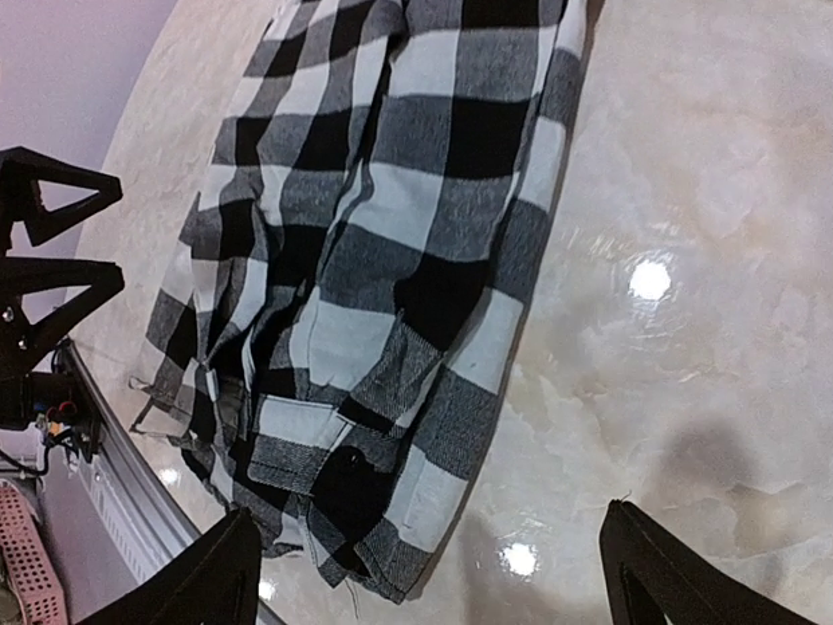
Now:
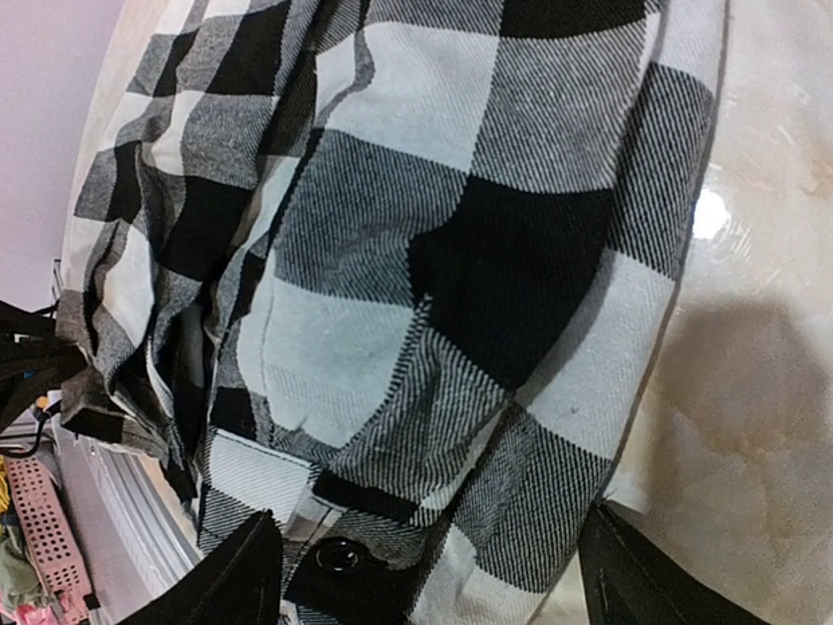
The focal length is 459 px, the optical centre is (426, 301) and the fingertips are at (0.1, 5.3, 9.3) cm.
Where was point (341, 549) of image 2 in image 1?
[348, 454]
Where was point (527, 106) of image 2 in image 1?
[455, 217]
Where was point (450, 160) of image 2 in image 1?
[414, 244]
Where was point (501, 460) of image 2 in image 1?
[438, 399]
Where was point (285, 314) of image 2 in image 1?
[325, 319]
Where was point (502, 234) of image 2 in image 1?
[439, 280]
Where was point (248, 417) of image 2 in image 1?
[291, 385]
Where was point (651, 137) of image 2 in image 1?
[510, 235]
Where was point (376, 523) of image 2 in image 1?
[370, 434]
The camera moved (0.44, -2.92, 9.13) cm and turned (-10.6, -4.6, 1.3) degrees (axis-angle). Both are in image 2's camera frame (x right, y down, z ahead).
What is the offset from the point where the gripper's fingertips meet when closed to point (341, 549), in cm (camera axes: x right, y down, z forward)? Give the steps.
Same point in image 1: (348, 454)
Lens distortion: too large to triangulate
Depth: about 9.9 cm
Right of the camera: about -2.1 cm
Down from the camera: about 6.0 cm
Offset = (right, down, depth) - fingertips = (-2.1, 6.0, 9.9) - (0.1, 5.3, 9.3) = (-2.2, 0.7, 0.6) cm
Between the fingers? maybe
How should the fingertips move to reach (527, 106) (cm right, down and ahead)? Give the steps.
Same point in image 1: (455, 217)
Lens distortion: too large to triangulate
Depth: about 8.6 cm
Right of the camera: about 2.1 cm
Down from the camera: about -4.0 cm
Offset = (right, down, depth) - fingertips = (2.1, -4.0, 8.6) - (0.1, 5.3, 9.3) = (2.0, -9.3, -0.7) cm
Between the fingers? no
